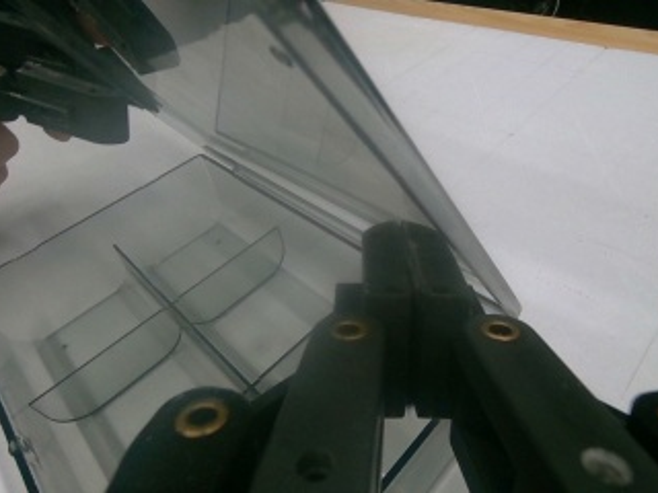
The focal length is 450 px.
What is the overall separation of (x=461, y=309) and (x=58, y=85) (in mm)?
185

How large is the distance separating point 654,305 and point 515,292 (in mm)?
56

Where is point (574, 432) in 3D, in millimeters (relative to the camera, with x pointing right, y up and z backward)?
(28, -21, -49)

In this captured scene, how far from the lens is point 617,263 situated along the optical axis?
0.193 m

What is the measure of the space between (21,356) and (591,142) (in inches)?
12.83

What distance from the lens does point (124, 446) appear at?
175 millimetres

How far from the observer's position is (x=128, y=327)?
0.220 metres

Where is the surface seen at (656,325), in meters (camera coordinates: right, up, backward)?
(0.131, -0.032, -0.168)

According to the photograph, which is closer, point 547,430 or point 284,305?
point 547,430

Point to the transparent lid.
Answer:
[340, 132]

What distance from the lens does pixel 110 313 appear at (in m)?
0.229

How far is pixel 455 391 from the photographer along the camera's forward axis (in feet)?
0.238

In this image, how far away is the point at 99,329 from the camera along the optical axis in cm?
22.3

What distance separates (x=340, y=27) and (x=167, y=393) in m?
0.425

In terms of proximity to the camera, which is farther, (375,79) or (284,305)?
(375,79)

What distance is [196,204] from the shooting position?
0.831 feet

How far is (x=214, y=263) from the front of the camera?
0.241 meters

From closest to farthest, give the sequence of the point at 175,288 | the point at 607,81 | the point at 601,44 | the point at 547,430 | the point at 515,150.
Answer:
1. the point at 547,430
2. the point at 175,288
3. the point at 515,150
4. the point at 607,81
5. the point at 601,44
